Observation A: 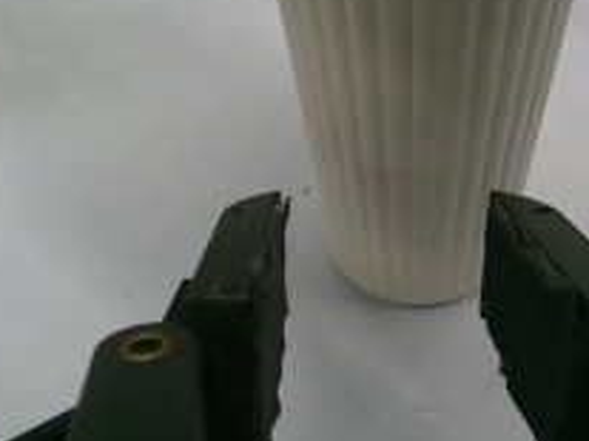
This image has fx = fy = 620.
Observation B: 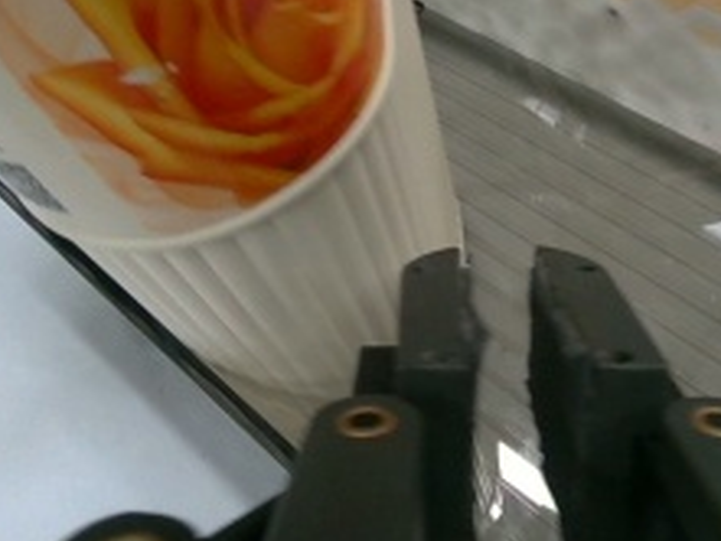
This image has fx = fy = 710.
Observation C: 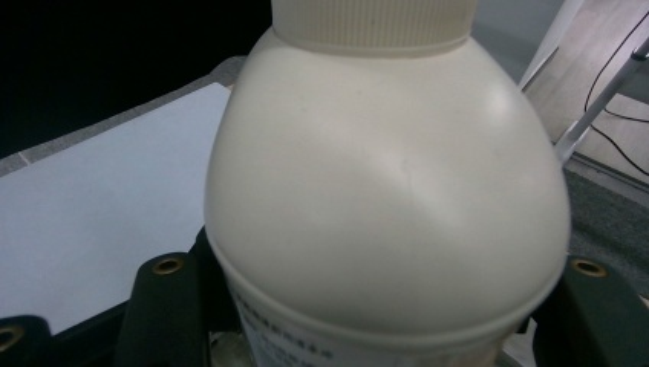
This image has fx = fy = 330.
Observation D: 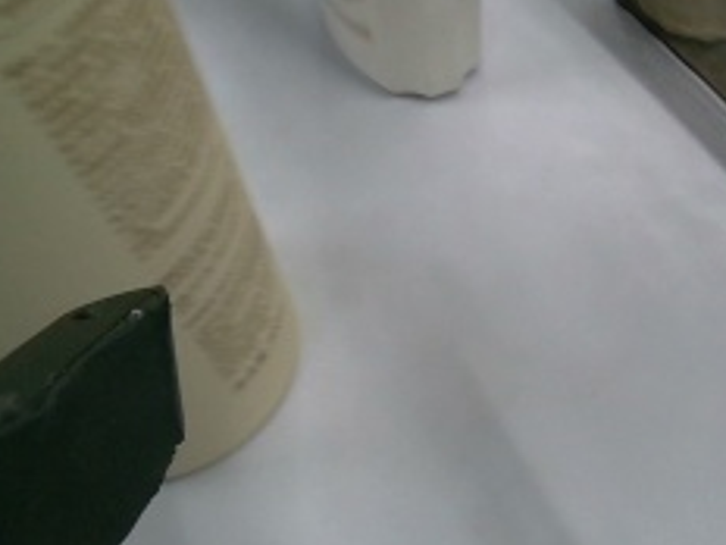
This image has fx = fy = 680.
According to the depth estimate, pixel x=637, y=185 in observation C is 48.9 in from the camera.
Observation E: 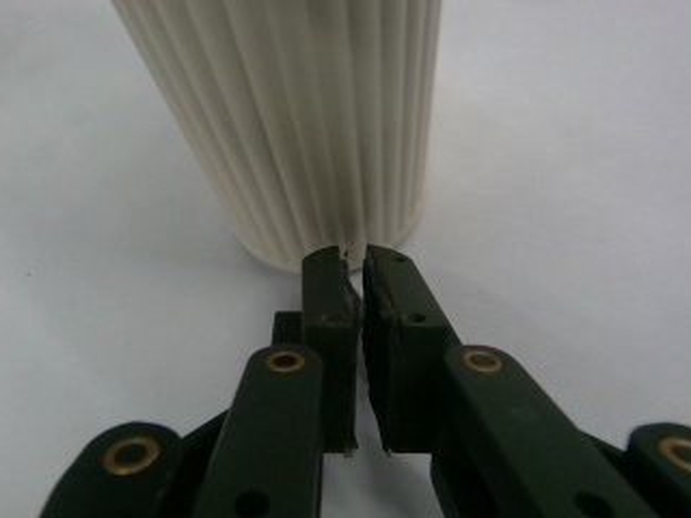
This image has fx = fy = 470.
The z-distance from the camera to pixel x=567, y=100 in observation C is 62.8 in.
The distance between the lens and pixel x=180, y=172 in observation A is 8.2 in.
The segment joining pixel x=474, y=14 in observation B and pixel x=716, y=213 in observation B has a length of 4.4 in.
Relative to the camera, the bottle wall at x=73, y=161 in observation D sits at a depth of 4.3 in.
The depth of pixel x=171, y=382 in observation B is 8.4 in.
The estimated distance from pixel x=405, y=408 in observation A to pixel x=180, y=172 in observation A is 4.1 in.
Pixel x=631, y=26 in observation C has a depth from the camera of 86.7 in.
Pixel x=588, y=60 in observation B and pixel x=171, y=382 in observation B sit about 6.4 in from each other.
